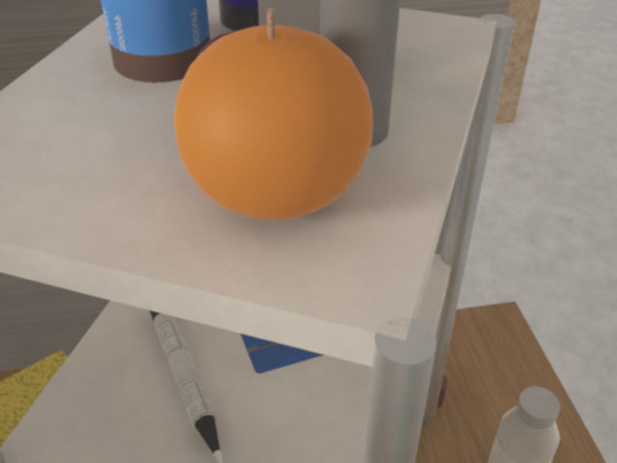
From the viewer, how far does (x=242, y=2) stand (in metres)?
0.39

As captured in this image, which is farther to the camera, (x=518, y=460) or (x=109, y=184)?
(x=518, y=460)

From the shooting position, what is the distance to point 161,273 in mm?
254

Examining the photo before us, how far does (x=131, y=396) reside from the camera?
1.455 ft

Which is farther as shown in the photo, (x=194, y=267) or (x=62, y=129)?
(x=62, y=129)

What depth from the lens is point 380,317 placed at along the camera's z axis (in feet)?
0.78

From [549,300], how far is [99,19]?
73.34 inches

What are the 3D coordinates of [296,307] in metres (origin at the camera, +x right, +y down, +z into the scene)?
(-0.004, 0.026, 0.242)

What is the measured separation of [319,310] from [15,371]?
1.885ft

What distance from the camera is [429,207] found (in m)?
0.28

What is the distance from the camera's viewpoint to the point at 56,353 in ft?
2.31

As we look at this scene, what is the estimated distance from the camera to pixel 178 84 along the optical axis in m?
0.36

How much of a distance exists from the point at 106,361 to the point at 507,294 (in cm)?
176.5

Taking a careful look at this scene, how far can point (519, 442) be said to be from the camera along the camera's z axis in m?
0.55

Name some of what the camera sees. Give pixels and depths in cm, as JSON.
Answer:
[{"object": "bottle", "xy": [528, 429], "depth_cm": 54.3}]

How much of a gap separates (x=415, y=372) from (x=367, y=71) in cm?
12.9

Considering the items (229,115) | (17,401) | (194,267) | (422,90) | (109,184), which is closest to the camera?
(229,115)

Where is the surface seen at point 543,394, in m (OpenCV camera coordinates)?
(0.181, 0.126, 0.546)
